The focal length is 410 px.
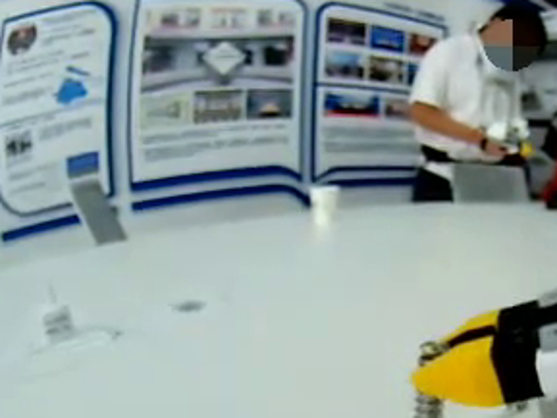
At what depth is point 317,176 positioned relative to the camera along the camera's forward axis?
8.016 ft

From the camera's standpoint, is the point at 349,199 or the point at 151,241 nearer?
the point at 151,241

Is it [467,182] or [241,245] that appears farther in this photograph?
[467,182]

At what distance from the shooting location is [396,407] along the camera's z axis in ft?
0.806

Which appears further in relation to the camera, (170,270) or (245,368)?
(170,270)

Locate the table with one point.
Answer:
(409, 278)

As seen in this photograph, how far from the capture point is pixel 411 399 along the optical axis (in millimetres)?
253

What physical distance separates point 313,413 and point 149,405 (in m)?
0.130

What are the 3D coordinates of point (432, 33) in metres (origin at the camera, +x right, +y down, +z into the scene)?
(0.955, -1.285, 2.556)

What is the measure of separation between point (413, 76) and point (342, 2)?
70.2cm

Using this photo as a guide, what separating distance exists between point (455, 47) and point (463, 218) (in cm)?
79.9

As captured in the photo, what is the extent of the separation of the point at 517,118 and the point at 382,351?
153.7cm

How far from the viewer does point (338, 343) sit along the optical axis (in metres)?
0.355

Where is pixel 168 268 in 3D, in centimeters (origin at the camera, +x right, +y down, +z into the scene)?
(-19.1, 9.2, 68.3)

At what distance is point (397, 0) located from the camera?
243.4 cm

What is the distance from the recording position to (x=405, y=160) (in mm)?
2641

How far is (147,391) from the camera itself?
0.302 metres

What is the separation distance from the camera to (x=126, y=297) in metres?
0.554
